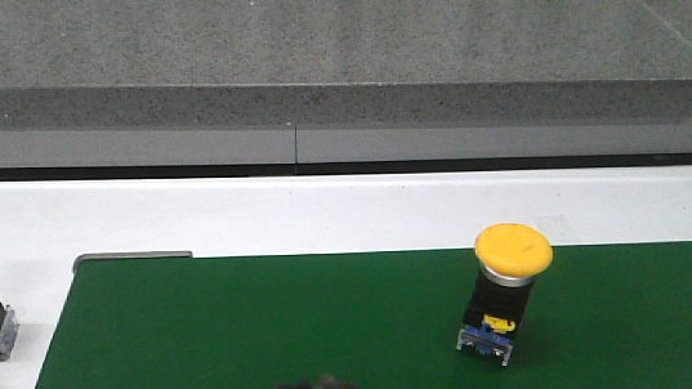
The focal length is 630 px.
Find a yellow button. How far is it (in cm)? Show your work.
Pixel: (513, 250)
Endpoints: (476, 250), (552, 250)
Apparent span = 552 − 476 = 76 px
True span ≈ 3.7 cm
Distance = focal length × true span ÷ apparent span = 630 × 3.7 ÷ 76 = 30.7 cm
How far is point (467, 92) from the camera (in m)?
0.560
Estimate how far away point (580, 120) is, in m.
0.586
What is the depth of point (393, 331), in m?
0.380
